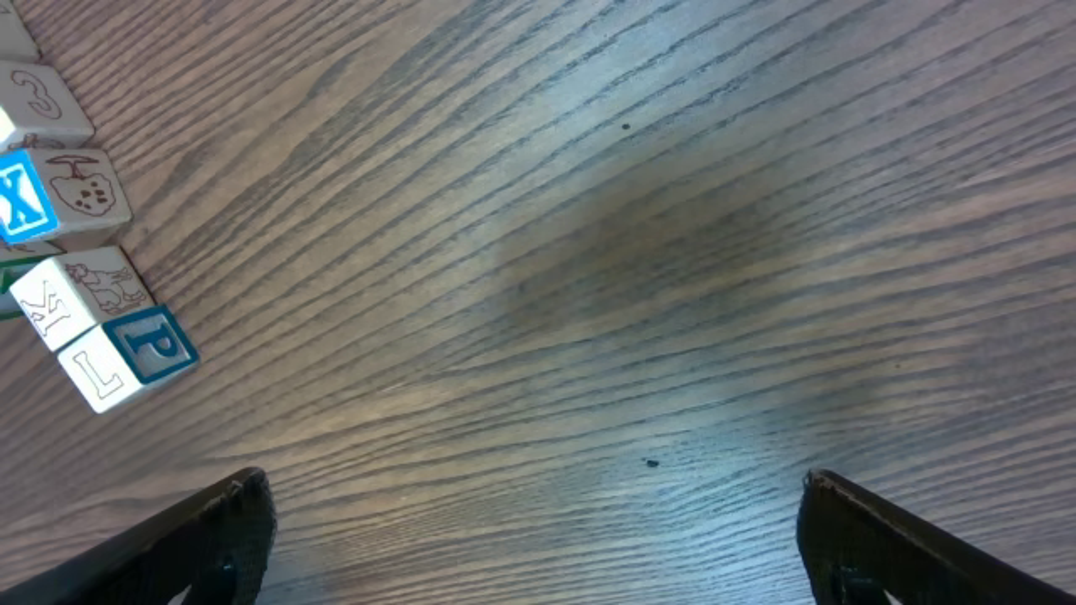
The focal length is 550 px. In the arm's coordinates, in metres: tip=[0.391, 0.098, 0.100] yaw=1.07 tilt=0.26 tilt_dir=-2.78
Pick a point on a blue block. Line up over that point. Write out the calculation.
Blue block: pixel (27, 215)
Spot straight below the gripper: (593, 321)
Gap right in the picture ≈ -0.209 m
Gap up in the picture ≈ 0.036 m
Picture right, in the arm's axes = (cos(yaw), sin(yaw)) = (cos(1.07), sin(1.07)) = (0.480, 0.877)
Picture up, in the arm's axes = (-sin(yaw), cos(yaw)) = (-0.877, 0.480)
Move = gap right × picture right + gap up × picture up = -0.209 × (0.480, 0.877) + 0.036 × (-0.877, 0.480) = (-0.132, -0.166) m
Target = tip + move = (0.391, 0.098) + (-0.132, -0.166) = (0.259, -0.068) m
Distance to move = √((-0.132)² + (-0.166)²) = 0.212 m
Lined up before the move (within 0.02 m)? 0.212 ≥ 0.02, so no
